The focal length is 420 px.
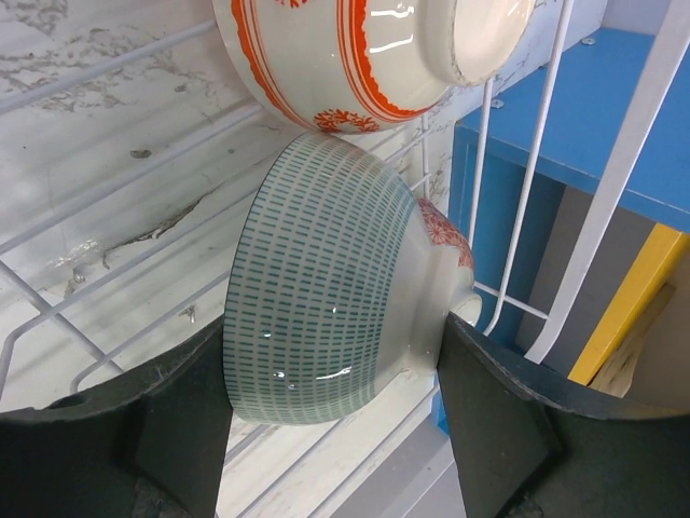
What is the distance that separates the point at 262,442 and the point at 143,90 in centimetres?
27.1

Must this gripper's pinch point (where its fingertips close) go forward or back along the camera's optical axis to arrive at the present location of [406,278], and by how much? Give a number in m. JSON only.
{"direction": "back", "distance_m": 0.020}

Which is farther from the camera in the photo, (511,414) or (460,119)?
(460,119)

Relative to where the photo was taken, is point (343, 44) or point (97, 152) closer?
point (343, 44)

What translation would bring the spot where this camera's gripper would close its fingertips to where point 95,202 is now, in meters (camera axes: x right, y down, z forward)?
(-0.088, -0.042, 0.002)

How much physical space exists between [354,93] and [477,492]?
0.368 ft

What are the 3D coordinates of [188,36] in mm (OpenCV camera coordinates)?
(-53, -76, 143)

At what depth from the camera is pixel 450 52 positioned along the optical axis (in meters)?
0.118

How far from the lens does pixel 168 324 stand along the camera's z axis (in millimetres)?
205

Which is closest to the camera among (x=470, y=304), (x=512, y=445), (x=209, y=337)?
(x=512, y=445)

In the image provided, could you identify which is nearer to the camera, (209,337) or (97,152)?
(209,337)

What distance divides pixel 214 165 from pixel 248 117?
0.082 ft

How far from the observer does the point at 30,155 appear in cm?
13.2

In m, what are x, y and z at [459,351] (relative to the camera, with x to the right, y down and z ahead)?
(0.031, 0.024, 0.112)

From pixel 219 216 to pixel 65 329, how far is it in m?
0.077

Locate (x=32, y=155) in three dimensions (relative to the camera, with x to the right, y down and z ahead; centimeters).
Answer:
(-9.9, -3.3, 13.3)

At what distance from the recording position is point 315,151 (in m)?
0.131

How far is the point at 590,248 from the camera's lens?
0.215 metres

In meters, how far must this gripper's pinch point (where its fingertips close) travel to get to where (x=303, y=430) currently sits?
0.252

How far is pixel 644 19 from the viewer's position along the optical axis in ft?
1.103

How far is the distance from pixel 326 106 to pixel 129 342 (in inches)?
5.47

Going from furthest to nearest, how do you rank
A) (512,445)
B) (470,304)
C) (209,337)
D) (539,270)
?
(539,270) > (470,304) > (209,337) > (512,445)

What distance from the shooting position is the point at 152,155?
158 millimetres

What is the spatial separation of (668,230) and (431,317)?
167 millimetres

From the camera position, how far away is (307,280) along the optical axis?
0.381 ft

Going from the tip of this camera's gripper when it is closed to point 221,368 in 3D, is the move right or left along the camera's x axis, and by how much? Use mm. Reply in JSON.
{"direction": "left", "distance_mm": 32}

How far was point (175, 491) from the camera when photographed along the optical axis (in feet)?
0.278
